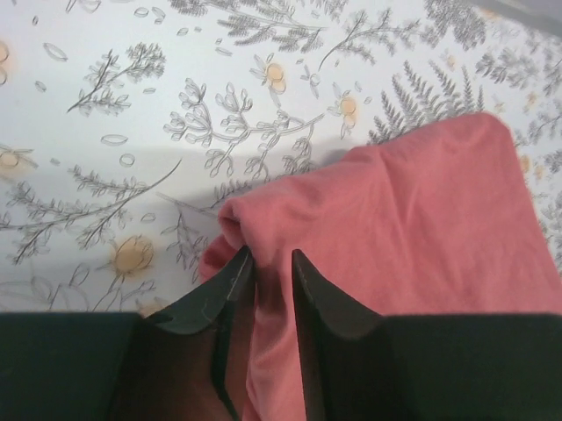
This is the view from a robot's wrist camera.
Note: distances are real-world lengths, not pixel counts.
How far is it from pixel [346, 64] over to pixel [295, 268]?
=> ~172 mm
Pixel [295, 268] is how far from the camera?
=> ~121 mm
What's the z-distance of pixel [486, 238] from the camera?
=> ~254 mm
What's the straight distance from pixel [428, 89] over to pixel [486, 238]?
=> ~124 mm
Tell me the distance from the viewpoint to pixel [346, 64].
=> ~235 mm
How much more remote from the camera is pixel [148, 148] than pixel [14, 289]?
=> ~27 mm
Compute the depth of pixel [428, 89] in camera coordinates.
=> ~274 mm
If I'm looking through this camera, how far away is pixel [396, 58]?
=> ~258 mm
